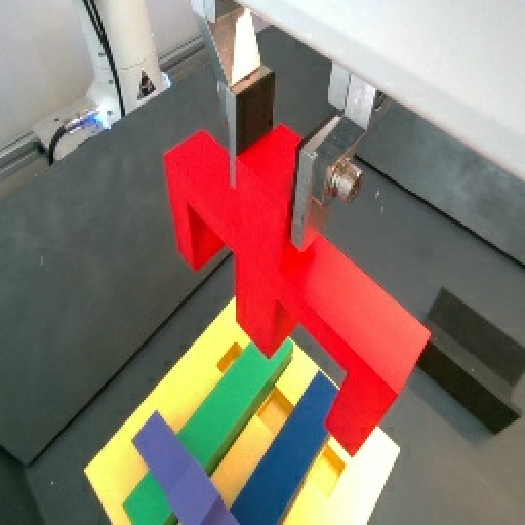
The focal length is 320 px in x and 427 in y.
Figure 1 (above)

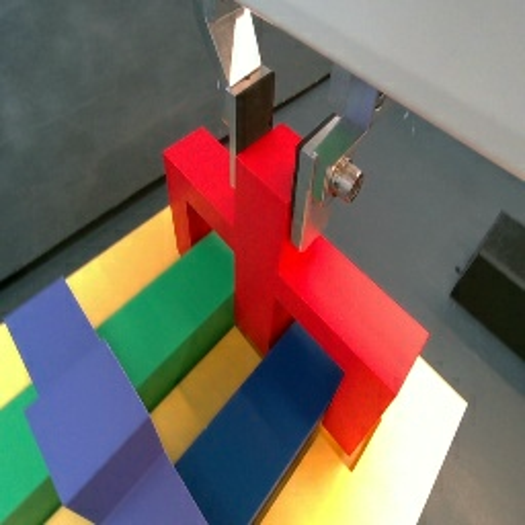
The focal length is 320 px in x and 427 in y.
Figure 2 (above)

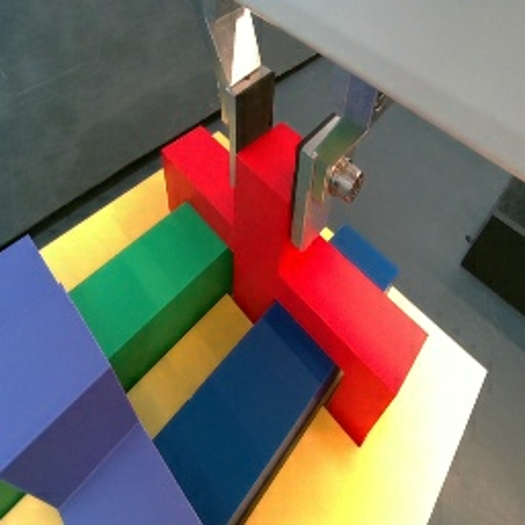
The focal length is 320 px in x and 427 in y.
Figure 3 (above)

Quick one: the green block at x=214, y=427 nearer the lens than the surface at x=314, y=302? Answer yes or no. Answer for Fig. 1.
no
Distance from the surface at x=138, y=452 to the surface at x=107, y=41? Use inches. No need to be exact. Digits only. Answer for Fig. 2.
12
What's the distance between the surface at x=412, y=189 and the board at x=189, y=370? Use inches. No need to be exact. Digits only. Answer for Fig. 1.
18
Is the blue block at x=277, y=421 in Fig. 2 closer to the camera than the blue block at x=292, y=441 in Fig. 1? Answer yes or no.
yes
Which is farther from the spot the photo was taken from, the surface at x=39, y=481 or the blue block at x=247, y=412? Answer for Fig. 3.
blue block at x=247, y=412
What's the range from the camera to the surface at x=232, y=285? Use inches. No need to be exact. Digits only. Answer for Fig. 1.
20
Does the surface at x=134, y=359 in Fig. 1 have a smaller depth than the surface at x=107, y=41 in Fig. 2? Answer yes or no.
no
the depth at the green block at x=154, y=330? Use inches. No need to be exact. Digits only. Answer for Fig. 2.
7
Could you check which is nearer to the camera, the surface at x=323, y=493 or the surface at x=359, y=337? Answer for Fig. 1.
surface at x=359, y=337
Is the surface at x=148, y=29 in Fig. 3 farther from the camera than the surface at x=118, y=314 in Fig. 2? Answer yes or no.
yes
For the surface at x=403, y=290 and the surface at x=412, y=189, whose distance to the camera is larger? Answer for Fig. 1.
surface at x=412, y=189
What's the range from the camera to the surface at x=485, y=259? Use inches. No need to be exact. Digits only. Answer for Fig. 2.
11
